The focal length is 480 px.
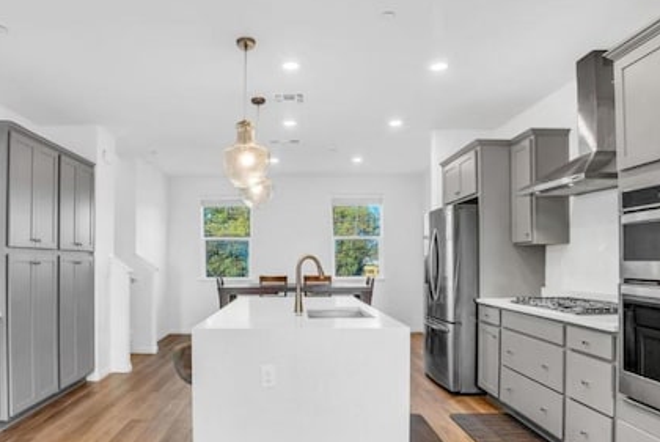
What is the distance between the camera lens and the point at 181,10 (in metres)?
2.83

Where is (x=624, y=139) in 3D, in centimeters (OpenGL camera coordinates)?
(149, 40, -268)

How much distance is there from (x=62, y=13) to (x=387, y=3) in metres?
1.87

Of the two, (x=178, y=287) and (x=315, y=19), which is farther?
(x=178, y=287)

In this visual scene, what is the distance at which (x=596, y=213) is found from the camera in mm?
3969

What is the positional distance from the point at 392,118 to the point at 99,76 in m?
2.83

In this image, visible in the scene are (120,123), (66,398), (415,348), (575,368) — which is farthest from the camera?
(415,348)

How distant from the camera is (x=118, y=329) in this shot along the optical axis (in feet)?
16.4

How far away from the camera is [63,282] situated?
4051 mm

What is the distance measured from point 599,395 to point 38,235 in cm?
401

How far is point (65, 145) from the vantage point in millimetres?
4949

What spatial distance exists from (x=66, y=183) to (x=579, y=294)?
176 inches

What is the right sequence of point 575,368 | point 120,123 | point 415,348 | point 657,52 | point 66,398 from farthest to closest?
point 415,348, point 120,123, point 66,398, point 575,368, point 657,52

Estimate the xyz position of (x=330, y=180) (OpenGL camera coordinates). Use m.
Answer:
(-0.02, 0.66, -8.25)

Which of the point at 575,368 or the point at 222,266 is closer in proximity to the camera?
the point at 575,368

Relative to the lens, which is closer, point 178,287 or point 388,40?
point 388,40

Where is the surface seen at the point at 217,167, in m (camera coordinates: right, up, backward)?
(-1.74, 0.80, -7.35)

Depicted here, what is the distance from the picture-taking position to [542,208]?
4.28m

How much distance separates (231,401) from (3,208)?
2.29 m

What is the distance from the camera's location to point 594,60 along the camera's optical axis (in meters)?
3.58

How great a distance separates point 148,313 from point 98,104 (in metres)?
3.04

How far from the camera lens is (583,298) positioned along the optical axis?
4.01 m

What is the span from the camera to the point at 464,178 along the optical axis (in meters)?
4.90
